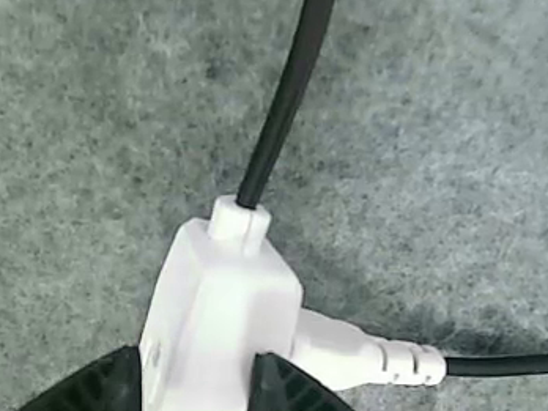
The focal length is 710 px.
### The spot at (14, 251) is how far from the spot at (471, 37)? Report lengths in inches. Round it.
Roughly 4 inches

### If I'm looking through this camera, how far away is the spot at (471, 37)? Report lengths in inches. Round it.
Roughly 5 inches

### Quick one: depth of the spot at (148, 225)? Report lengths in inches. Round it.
Roughly 6 inches

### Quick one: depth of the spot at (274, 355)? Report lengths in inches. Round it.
Roughly 5 inches

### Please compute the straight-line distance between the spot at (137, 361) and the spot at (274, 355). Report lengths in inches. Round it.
Roughly 1 inch

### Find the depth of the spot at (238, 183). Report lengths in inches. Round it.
Roughly 6 inches

